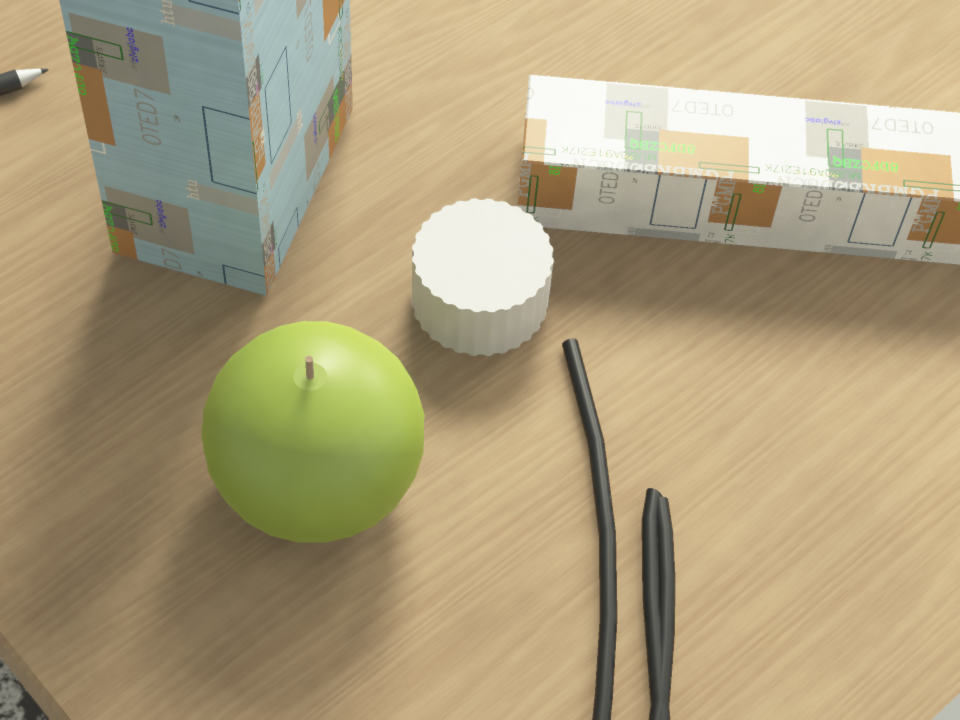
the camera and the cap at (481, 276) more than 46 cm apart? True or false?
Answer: True.
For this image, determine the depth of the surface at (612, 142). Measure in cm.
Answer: 68.3 cm.
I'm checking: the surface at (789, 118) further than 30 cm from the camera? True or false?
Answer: True.
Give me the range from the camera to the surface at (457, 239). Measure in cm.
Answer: 66.9 cm.
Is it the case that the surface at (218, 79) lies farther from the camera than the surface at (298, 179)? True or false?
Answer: False.
